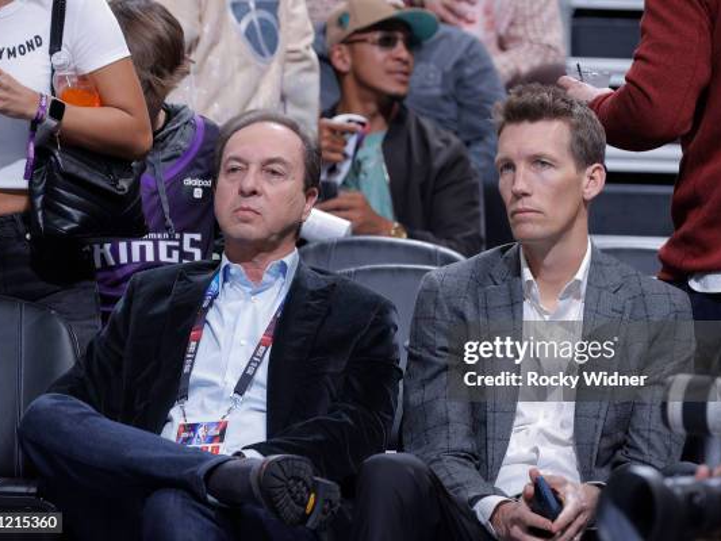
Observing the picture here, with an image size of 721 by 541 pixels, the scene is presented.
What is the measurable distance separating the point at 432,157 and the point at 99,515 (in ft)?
13.6

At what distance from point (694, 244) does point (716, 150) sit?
0.72 ft

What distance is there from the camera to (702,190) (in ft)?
20.6

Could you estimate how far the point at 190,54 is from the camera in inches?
376

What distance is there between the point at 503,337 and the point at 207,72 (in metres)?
3.30

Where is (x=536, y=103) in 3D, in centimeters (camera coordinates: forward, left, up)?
(665, -39, 37)

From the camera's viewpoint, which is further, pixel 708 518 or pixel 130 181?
pixel 130 181

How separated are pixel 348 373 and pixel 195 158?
5.36ft

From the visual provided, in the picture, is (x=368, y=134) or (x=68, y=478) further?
(x=368, y=134)

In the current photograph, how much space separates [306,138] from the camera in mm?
7238

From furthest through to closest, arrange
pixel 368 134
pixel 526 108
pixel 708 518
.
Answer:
pixel 368 134
pixel 526 108
pixel 708 518

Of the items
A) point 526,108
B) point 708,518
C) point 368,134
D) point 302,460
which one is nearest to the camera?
point 708,518

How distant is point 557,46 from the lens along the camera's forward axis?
11409 millimetres

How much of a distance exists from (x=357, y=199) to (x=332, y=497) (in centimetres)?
434

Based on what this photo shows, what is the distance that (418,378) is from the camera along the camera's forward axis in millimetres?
6614

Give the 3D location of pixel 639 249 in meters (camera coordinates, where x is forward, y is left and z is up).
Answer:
(9.60, -0.90, 0.07)

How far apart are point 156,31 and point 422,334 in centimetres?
179

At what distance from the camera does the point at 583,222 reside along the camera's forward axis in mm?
6690

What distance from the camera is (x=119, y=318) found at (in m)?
6.93

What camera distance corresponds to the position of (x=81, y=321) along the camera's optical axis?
289 inches

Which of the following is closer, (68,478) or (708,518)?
(708,518)

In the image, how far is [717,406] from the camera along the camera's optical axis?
3956 mm

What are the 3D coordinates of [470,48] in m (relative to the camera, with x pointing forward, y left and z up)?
(11.12, -0.41, 0.83)
